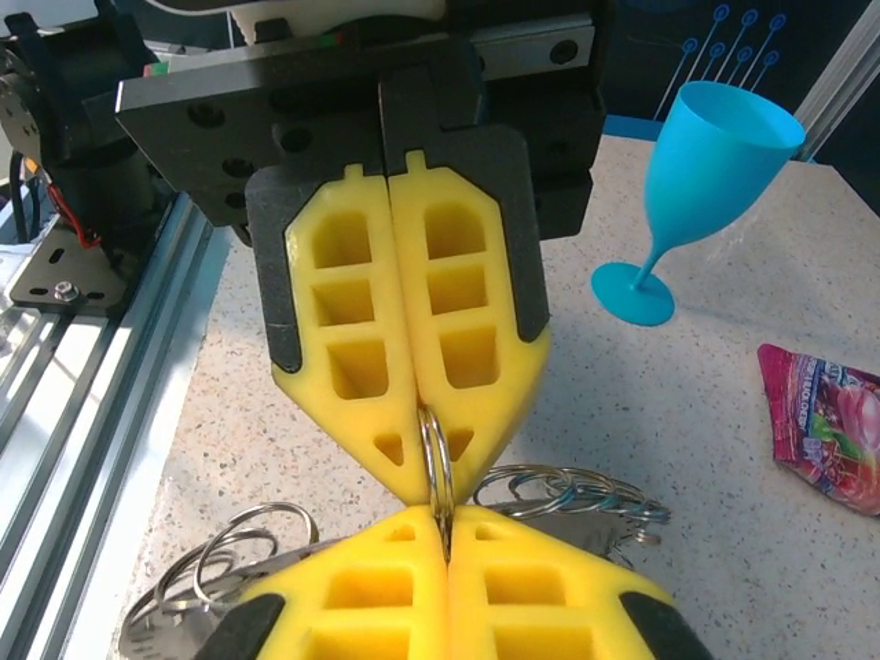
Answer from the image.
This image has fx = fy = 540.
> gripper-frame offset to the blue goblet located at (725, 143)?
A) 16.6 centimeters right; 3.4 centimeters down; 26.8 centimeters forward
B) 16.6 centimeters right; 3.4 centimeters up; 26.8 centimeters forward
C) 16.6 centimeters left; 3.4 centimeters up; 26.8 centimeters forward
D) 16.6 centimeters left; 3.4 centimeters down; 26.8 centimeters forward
B)
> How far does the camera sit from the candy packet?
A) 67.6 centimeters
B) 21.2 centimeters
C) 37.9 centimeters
C)
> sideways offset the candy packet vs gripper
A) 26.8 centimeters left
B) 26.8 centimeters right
B)
